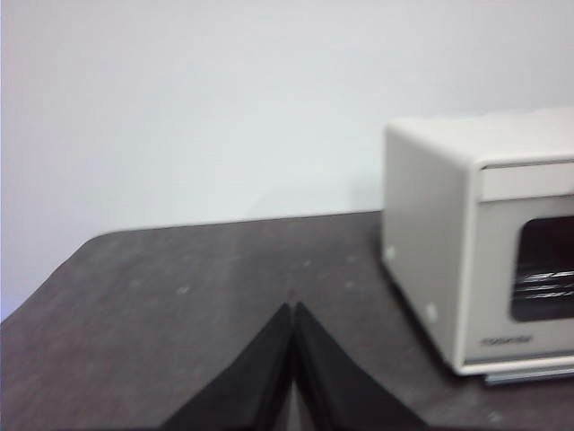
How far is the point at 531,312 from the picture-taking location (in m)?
0.316

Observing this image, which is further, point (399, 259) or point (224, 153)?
point (224, 153)

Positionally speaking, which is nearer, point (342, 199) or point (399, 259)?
point (399, 259)

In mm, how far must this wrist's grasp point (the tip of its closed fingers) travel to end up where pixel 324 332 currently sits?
24

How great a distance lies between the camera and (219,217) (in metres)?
0.740

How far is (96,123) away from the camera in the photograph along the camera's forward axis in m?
0.665

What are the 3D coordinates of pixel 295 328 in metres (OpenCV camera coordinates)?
(0.000, 0.028, 0.103)

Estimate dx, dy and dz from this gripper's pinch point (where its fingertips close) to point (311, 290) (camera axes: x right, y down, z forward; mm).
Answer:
(21, 64, 390)

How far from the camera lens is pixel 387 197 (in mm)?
461

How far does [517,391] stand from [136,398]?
32.5 centimetres

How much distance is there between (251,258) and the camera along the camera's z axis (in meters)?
0.608

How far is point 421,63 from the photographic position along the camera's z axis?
0.666 m

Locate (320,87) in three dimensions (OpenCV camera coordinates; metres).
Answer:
(0.044, -0.211, 0.669)

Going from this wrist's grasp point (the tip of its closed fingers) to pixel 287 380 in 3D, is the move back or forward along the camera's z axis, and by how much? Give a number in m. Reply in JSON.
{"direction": "back", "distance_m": 0.020}

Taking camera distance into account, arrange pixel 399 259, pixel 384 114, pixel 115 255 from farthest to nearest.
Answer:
pixel 384 114 → pixel 115 255 → pixel 399 259

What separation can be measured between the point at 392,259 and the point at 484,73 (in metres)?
0.407

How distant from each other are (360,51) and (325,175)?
0.210m

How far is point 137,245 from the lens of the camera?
2.210ft

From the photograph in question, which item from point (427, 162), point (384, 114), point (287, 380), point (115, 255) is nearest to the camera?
point (287, 380)

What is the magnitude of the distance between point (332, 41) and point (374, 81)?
0.305 ft

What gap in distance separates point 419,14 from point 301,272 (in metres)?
0.441

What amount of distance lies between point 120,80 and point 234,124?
0.187 m

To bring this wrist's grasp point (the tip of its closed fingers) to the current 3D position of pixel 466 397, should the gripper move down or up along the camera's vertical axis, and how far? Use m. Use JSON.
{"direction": "down", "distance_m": 0.121}

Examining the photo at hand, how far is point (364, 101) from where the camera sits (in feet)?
2.237

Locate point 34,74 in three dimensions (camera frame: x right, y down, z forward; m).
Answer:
(-0.402, -0.220, 0.633)

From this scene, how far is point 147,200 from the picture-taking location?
717 millimetres

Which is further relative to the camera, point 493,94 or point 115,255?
point 493,94
